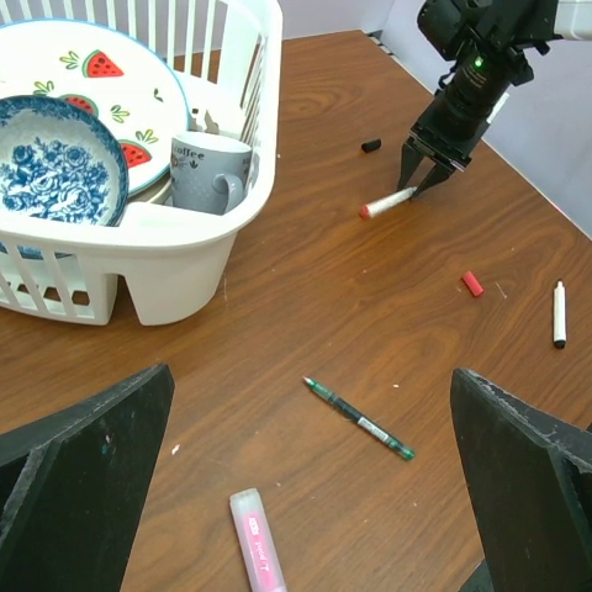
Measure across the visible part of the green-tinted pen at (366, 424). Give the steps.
Real size: about 12.2 cm
Edges: (303, 378), (412, 457)
Size in pixels = sqrt((412 - 303)^2 + (457 - 378)^2) = 135 px
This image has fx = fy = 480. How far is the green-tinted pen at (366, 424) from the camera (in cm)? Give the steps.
Distance from the camera = focal length * real size / size in pixels = 480 * 12.2 / 135 = 43.4 cm
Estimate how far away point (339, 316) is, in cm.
50.3
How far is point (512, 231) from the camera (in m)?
0.669
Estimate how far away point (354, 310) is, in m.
0.513
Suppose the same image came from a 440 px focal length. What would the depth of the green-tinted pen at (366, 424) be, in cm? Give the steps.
Distance from the camera = focal length * real size / size in pixels = 440 * 12.2 / 135 = 39.8 cm
